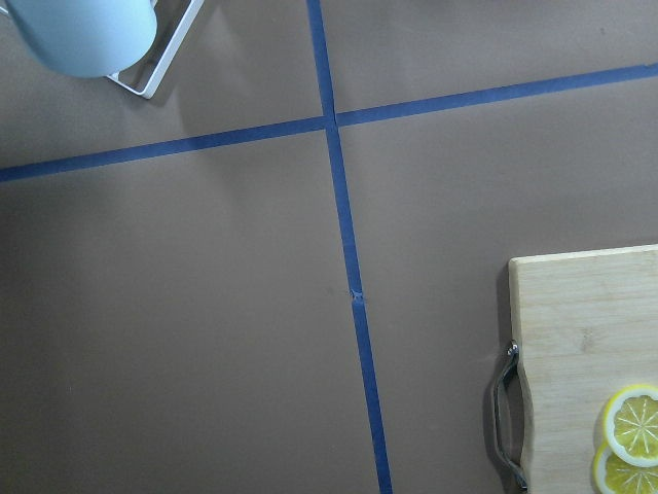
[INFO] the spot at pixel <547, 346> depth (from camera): 0.352 m
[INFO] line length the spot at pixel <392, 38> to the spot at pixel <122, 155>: 0.224 m
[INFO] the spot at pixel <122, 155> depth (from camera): 0.371 m
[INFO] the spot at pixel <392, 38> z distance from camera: 0.355 m
